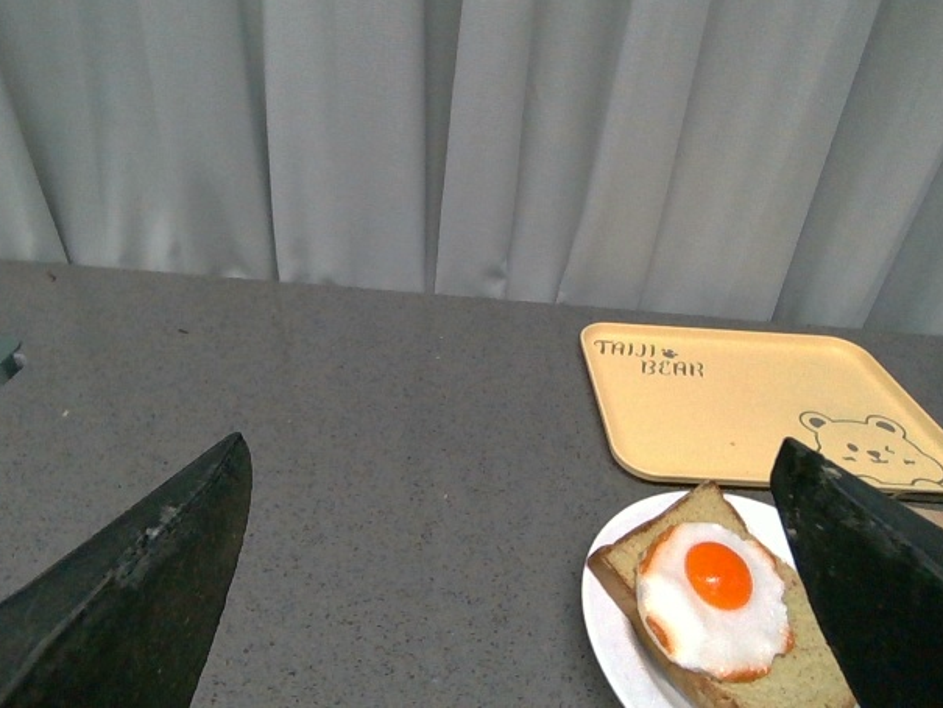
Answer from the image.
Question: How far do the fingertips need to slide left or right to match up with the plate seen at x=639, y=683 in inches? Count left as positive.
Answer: -3.7

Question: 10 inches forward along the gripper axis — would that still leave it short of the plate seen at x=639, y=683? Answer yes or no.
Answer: No.

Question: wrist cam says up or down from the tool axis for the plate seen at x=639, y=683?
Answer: down

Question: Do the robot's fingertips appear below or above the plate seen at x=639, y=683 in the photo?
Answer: Above.

